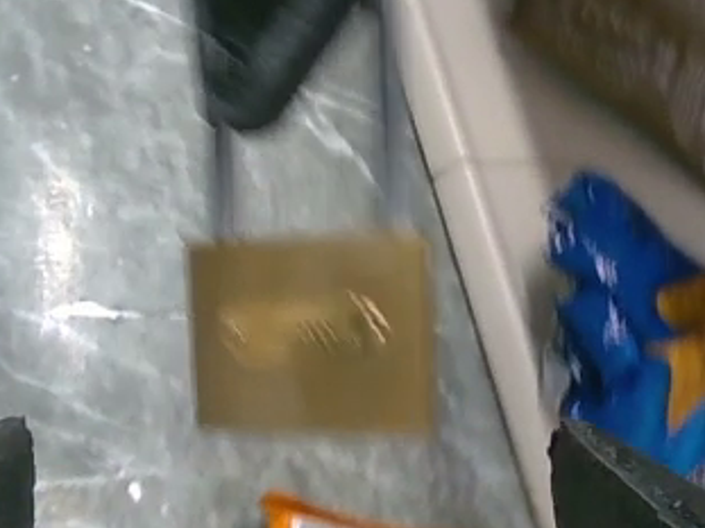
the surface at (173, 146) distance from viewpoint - 47.3 centimeters.
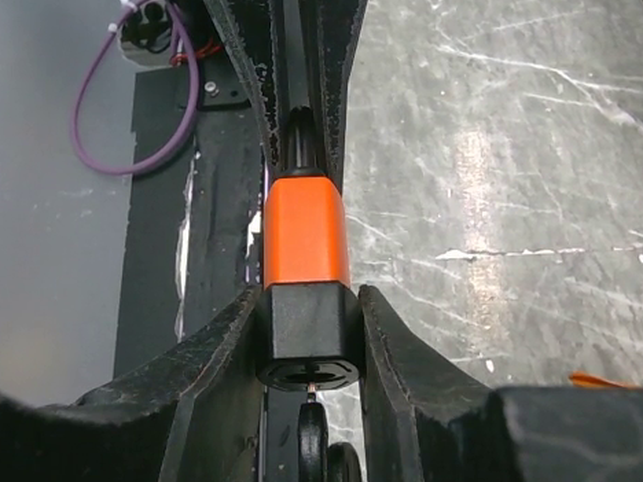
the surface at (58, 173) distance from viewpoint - 50.0 centimeters.
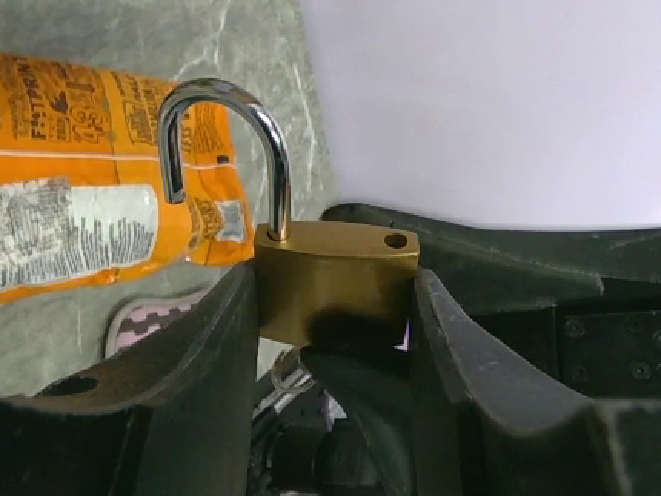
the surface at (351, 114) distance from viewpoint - 78.8 centimeters.
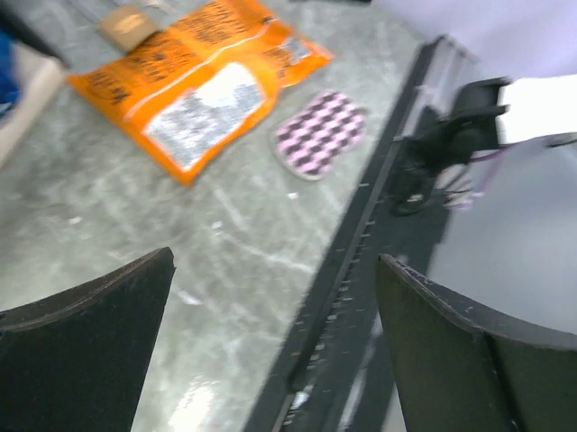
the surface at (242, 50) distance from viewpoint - 43.7 centimeters.
